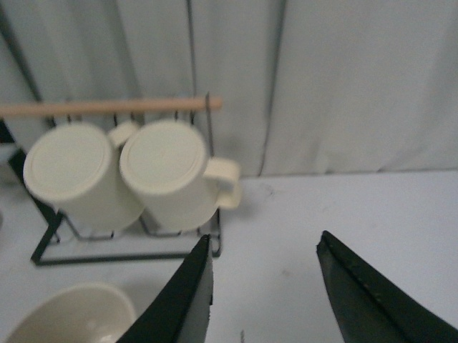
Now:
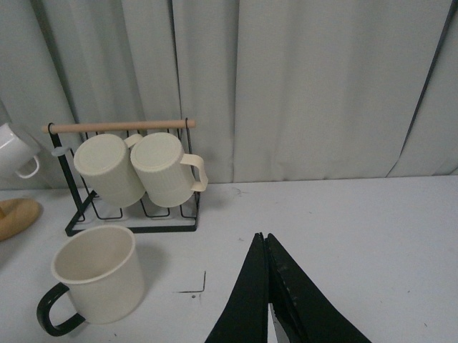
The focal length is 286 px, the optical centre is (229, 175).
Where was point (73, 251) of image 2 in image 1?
[27, 340]
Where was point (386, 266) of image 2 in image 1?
out of view
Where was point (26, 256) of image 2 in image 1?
out of view
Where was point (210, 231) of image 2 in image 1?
[240, 258]
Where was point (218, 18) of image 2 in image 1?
out of view
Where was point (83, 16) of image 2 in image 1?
out of view
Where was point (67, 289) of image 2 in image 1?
out of view
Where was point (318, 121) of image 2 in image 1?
[394, 97]
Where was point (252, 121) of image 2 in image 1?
[300, 97]
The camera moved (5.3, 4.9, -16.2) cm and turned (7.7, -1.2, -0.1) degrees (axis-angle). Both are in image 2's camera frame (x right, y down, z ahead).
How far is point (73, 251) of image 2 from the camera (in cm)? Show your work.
In image 1: (27, 340)
Lens distortion: small
With the camera's turn undone = (27, 340) rotated by (-7.7, 1.2, 0.1) degrees = (17, 392)
Disparity in y = 392 - 251 = 141 px
Pixels from centre = 392 - 175 = 217 px
Depth = (focal length * move down - pixels from centre * move ahead) / disparity = (286 * 4.9 - 217 * (-16.2)) / 141 = (1401.4 - (-3515.4)) / 141 = 4916.8 / 141 = 34.9 cm
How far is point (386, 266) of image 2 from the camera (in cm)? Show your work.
In image 1: out of view, so can't triangulate
Depth: about 41.8 cm
